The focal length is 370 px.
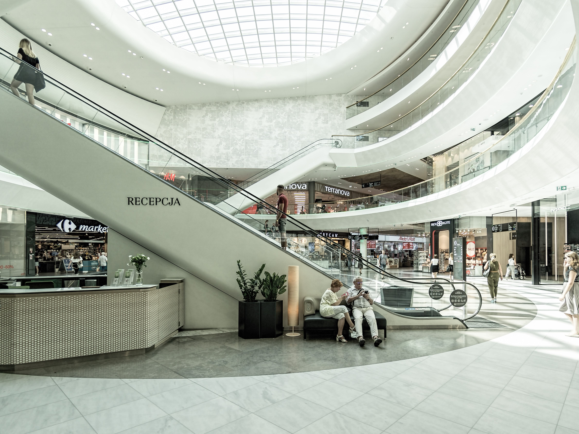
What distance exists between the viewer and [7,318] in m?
5.21

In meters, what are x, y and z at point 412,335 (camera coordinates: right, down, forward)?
(2.33, 2.25, 6.74)

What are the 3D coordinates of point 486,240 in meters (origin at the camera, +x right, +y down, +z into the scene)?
(13.20, 1.58, 23.34)

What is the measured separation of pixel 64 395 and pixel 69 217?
17517 millimetres

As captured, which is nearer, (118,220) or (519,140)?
(118,220)

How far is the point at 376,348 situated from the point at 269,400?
2565 mm

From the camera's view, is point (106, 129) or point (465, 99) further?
point (465, 99)

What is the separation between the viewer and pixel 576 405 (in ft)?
11.4

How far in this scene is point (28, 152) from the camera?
277 inches

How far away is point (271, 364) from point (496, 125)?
18126 mm

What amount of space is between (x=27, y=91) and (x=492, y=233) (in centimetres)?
2075

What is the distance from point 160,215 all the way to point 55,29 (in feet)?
50.2

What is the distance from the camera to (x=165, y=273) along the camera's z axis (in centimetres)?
808

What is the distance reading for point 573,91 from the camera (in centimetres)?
601

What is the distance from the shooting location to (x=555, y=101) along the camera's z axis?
290 inches

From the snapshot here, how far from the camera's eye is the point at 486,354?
5.41 m

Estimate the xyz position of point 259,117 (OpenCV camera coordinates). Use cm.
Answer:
(-212, -739, 2755)

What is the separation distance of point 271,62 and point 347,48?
767cm

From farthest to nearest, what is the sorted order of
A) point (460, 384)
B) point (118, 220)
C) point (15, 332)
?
point (118, 220), point (15, 332), point (460, 384)

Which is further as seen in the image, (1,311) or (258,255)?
(258,255)

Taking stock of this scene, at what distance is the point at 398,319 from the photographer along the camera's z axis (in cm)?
730

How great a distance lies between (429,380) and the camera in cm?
436

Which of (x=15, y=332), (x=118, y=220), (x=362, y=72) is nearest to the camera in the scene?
(x=15, y=332)
